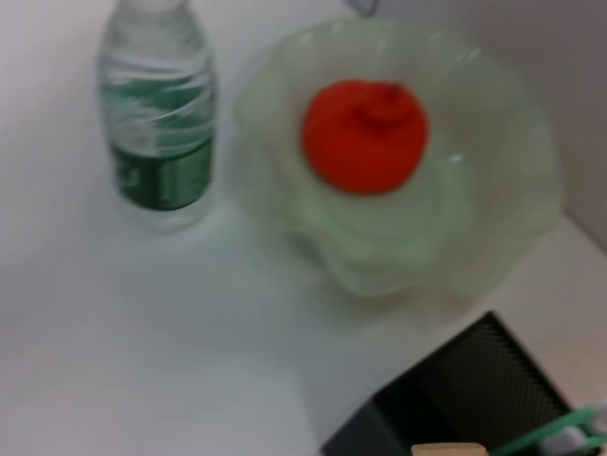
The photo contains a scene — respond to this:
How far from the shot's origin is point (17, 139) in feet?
1.26

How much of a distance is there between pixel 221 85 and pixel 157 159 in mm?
156

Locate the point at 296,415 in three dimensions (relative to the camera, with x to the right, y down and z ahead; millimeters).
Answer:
(-8, 105, 324)

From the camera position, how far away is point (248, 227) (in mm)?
379

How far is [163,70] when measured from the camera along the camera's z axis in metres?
0.26

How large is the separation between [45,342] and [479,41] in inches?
13.73

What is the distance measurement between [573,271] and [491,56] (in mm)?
162

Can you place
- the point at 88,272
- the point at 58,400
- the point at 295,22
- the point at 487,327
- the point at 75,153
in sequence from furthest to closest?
the point at 295,22 > the point at 75,153 > the point at 88,272 > the point at 58,400 > the point at 487,327

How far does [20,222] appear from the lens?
1.161ft

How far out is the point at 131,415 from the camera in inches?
12.18

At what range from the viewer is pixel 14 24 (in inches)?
17.03

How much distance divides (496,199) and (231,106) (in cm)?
20.1

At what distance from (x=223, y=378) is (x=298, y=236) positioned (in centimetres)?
10.5

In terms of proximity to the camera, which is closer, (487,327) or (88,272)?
(487,327)

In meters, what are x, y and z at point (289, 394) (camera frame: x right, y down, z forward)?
(-0.011, 0.094, 0.329)

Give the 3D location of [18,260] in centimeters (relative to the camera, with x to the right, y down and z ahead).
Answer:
(-17.2, 1.9, 34.2)

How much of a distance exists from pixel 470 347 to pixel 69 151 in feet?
0.93

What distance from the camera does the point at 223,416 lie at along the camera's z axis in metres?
0.32

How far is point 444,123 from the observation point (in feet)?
1.42

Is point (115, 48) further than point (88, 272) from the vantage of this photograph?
No

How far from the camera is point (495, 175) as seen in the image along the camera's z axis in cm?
40.2

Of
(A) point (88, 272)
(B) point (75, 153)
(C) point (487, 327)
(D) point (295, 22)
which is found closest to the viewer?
(C) point (487, 327)

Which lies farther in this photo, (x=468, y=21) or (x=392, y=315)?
(x=468, y=21)
